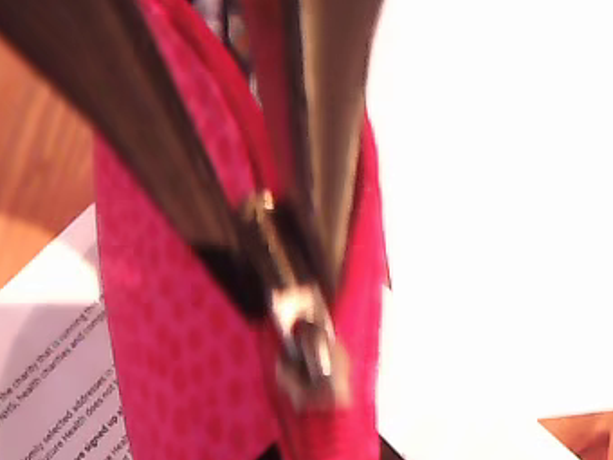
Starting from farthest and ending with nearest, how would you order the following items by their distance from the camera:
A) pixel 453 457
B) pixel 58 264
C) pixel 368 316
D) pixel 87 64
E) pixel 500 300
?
pixel 500 300 → pixel 453 457 → pixel 58 264 → pixel 368 316 → pixel 87 64

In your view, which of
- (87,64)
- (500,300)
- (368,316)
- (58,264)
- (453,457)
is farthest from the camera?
(500,300)

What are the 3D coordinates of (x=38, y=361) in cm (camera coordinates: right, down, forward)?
(-9.6, 4.7, 29.2)

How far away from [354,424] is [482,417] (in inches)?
9.88

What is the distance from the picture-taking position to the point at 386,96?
1.218 ft

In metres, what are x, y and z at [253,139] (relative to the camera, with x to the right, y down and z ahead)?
(-0.008, -0.014, 0.128)

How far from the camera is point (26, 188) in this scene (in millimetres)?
310

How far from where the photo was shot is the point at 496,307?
35.6 centimetres

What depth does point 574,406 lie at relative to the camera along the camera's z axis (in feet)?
1.159

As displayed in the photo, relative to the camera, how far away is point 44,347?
11.59 inches

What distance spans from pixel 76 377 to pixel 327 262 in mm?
210

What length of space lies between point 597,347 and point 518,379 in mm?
45

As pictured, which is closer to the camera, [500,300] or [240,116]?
[240,116]

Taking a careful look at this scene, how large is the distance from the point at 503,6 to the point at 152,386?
0.311 metres

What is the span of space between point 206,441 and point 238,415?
0.038 ft

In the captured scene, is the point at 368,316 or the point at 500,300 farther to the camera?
the point at 500,300

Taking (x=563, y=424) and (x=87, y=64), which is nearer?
(x=87, y=64)

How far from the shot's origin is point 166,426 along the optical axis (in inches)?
6.20

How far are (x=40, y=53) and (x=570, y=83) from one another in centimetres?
35.9

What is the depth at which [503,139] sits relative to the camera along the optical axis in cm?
38.4

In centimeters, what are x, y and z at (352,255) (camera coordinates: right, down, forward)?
(0.6, 0.4, 11.5)

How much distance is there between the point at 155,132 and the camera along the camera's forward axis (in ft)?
0.311

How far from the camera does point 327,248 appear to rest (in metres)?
0.107
